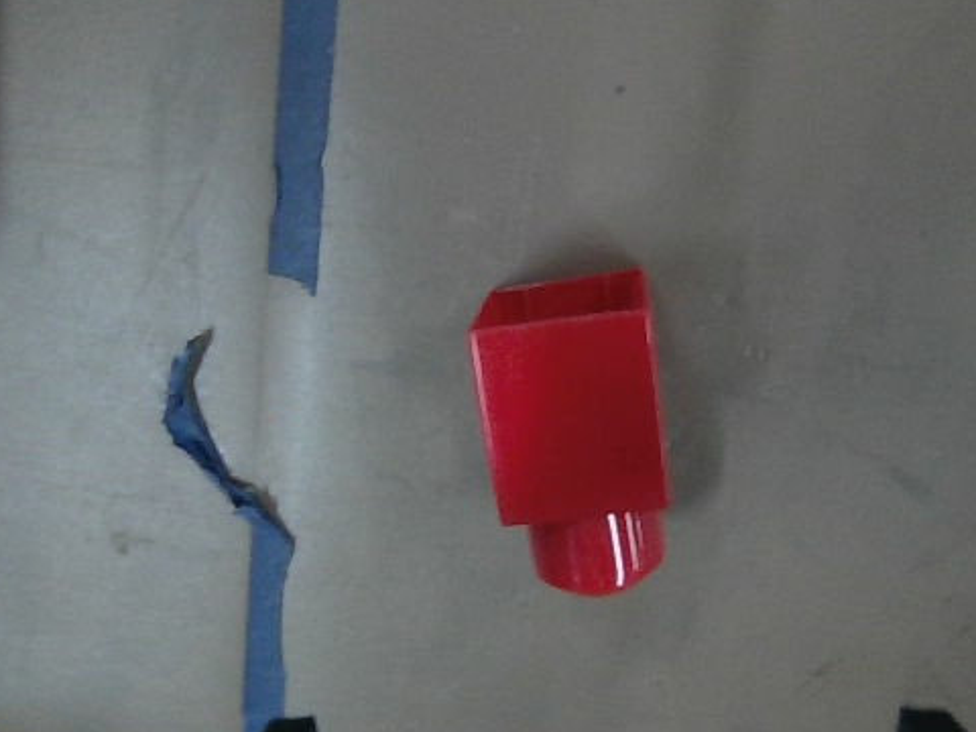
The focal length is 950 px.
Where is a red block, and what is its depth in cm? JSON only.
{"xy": [562, 352], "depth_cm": 15.8}
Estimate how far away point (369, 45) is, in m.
0.17
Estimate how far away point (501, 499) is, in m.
0.17
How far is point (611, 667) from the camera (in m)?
0.21
